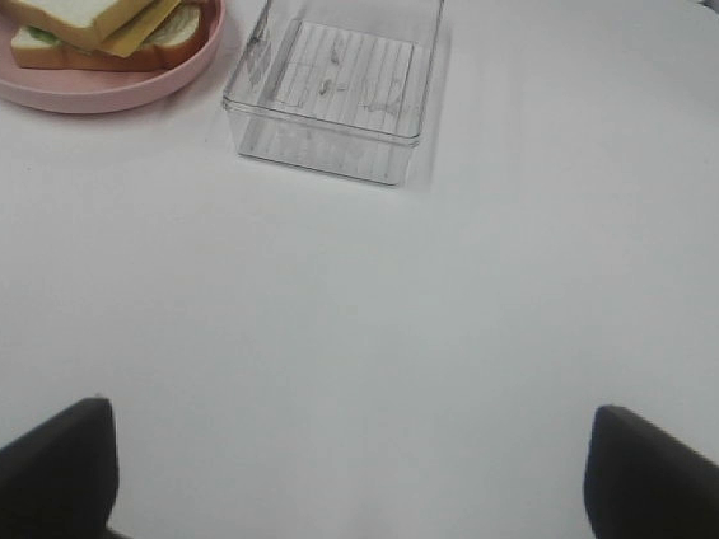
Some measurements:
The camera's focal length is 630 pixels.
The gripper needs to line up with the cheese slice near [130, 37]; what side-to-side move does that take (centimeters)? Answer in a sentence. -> The lateral move that lines the hand up with the cheese slice near [130, 37] is 15.6 cm to the left.
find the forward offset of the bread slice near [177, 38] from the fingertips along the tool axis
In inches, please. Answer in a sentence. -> The fingertips would come level with the bread slice near [177, 38] after a forward move of 16.2 in.
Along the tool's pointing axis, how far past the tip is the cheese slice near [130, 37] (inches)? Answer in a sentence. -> Along the tool axis, the cheese slice near [130, 37] sits beyond the tool tip by 15.7 in.
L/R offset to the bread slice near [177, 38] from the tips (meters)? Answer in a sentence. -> The side offset from the fingertips to the bread slice near [177, 38] works out to 0.125 m to the left.
